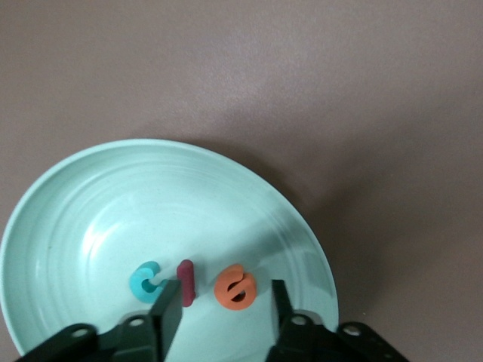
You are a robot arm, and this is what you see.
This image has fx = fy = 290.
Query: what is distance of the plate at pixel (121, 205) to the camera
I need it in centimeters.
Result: around 17.2 cm
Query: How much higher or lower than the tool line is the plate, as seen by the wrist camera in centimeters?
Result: 4.9 cm up
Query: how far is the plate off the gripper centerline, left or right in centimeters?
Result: 6.1 cm left
